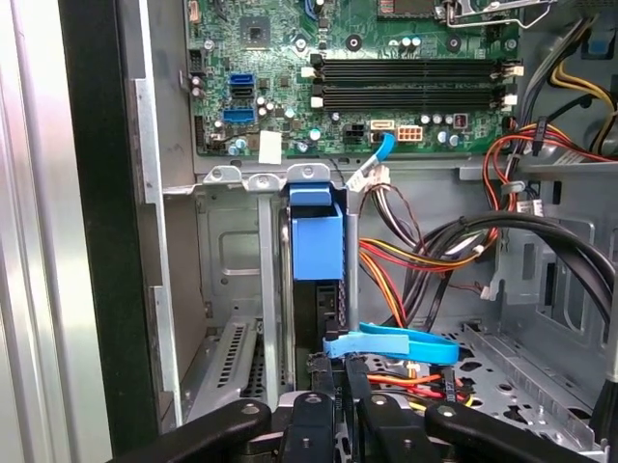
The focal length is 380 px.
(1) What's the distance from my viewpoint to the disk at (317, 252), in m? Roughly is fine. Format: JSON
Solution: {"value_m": 0.16}
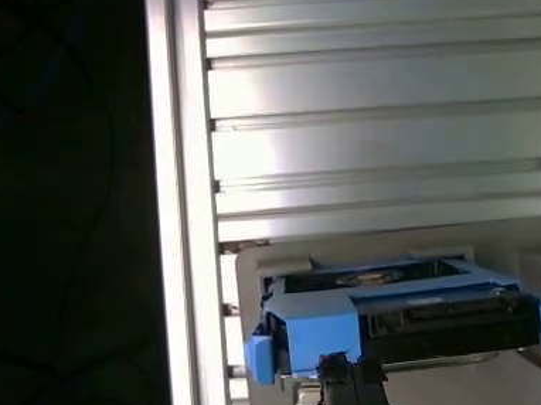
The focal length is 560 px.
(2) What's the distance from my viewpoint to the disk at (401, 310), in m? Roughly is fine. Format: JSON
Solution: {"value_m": 0.21}
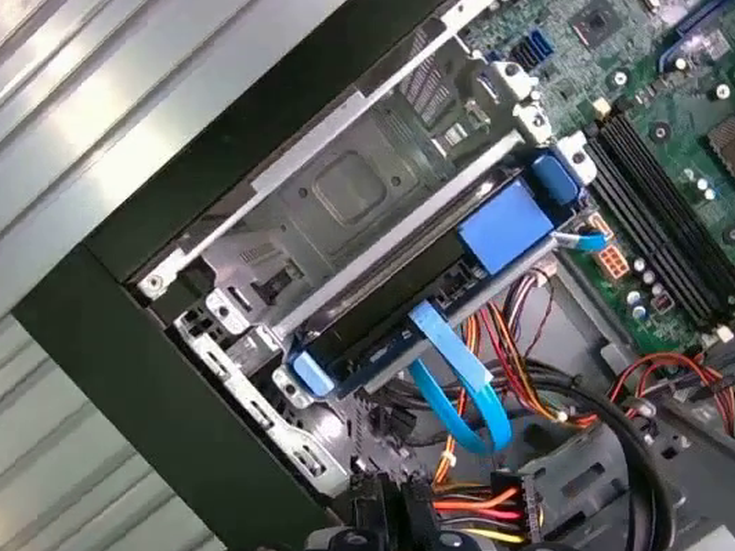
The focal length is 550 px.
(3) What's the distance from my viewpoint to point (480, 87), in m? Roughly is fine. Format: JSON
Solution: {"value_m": 0.20}
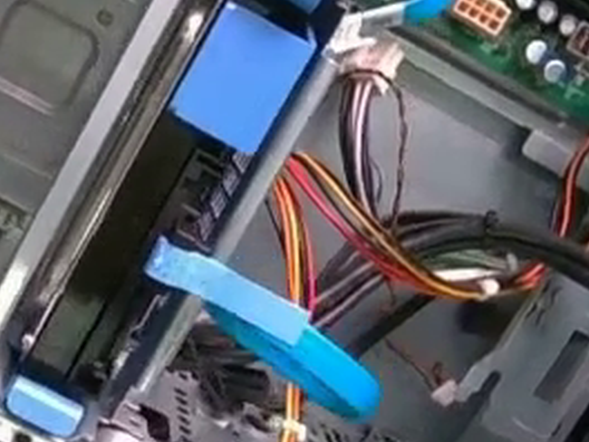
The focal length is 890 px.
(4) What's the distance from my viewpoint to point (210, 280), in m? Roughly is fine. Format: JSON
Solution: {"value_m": 0.18}
